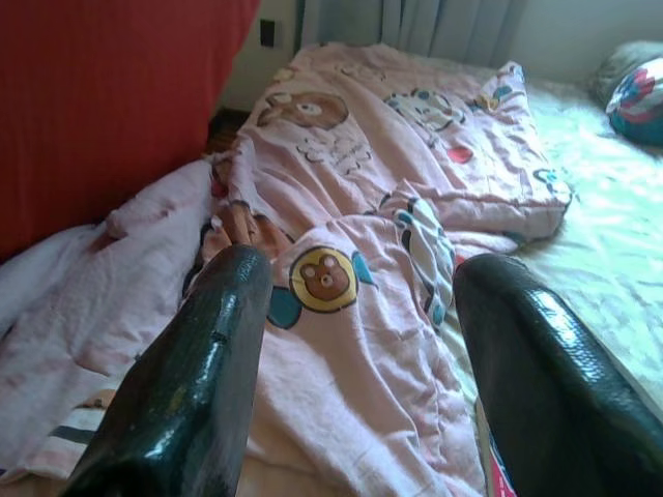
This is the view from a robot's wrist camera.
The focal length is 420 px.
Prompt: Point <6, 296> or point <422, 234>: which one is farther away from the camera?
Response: Point <422, 234>.

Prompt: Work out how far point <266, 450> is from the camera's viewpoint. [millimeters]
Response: 323 mm.

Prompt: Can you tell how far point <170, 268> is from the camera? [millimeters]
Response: 454 mm.

